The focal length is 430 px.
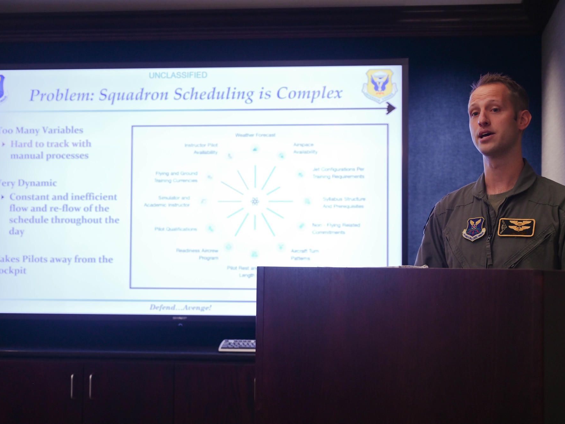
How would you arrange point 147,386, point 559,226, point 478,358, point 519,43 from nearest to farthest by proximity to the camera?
point 478,358 < point 559,226 < point 147,386 < point 519,43

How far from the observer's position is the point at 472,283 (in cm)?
76

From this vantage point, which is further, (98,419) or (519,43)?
(519,43)

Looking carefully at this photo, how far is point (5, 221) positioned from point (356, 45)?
2424 mm

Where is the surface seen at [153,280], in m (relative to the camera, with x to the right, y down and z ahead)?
(-0.74, 0.39, 2.49)

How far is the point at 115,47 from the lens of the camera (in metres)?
2.90

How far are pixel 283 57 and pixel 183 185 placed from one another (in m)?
1.07

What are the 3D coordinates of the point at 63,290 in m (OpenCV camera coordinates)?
(-1.27, 0.46, 2.52)

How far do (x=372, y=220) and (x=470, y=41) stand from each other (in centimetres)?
138

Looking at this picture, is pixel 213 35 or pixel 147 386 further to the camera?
pixel 213 35

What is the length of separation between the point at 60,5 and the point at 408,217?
2.62m

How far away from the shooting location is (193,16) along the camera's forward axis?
2.80 m

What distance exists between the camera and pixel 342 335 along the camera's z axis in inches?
31.2

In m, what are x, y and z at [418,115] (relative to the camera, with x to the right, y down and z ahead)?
(0.87, -0.62, 2.74)

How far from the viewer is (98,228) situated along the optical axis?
252cm

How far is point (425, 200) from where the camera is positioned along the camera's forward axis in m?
2.69

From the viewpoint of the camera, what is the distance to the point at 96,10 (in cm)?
286

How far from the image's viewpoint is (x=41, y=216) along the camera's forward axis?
2562 mm

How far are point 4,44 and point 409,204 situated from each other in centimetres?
293

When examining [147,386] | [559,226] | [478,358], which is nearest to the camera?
[478,358]

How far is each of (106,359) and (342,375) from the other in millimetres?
1882

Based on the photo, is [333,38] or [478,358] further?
[333,38]

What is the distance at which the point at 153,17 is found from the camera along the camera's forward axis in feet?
9.23
